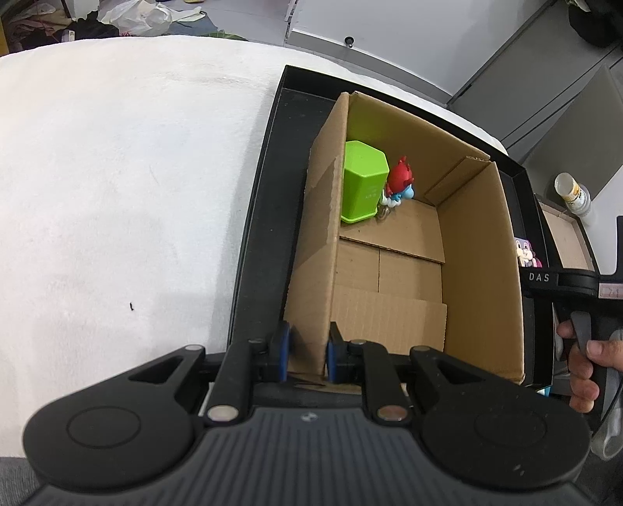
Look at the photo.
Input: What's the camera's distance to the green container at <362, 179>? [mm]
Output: 210
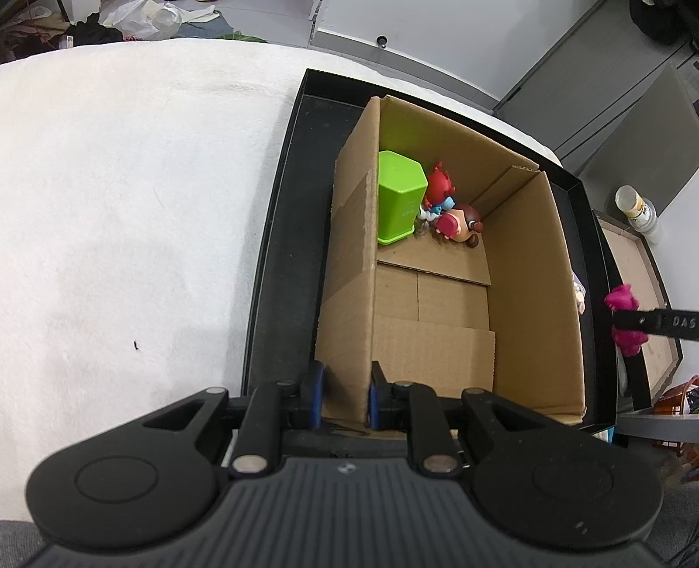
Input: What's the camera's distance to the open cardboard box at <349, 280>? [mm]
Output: 157
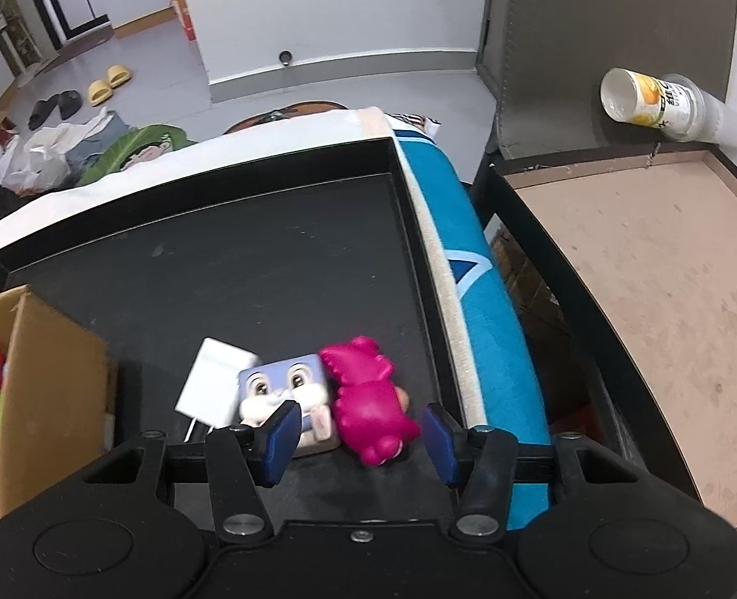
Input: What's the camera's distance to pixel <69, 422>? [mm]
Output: 162
